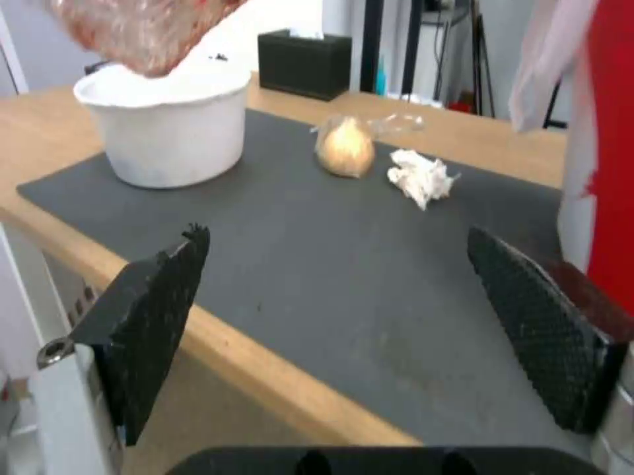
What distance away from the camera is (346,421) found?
0.729 feet

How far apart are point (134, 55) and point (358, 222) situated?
0.861 ft

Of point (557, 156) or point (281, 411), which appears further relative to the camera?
point (557, 156)

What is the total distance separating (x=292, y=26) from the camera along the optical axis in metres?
0.787

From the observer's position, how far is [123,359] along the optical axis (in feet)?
0.239

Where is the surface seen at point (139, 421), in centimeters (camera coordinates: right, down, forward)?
(-4.3, 3.4, 7.8)

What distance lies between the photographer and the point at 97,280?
33.8cm

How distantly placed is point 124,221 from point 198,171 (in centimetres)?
10.1

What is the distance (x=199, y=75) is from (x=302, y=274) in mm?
384

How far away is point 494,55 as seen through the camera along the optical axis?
234.0cm

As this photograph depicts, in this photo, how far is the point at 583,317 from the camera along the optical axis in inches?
2.98

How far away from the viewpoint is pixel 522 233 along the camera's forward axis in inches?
14.76

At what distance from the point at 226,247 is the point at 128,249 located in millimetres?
110

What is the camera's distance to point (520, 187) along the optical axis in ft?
1.501

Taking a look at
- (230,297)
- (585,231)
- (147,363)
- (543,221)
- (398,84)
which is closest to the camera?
(147,363)

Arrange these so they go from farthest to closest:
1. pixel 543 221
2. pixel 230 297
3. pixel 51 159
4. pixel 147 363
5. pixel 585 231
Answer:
pixel 51 159 → pixel 543 221 → pixel 230 297 → pixel 585 231 → pixel 147 363

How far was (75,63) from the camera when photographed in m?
1.200

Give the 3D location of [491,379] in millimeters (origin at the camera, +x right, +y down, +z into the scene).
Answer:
(133, 83, 244)

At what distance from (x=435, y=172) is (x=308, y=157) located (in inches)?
7.87

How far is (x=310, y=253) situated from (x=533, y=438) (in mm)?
222

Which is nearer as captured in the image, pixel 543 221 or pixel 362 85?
pixel 543 221

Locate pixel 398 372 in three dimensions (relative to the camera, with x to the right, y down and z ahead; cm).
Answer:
(6.3, 8.0, 24.7)

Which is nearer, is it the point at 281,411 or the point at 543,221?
the point at 281,411
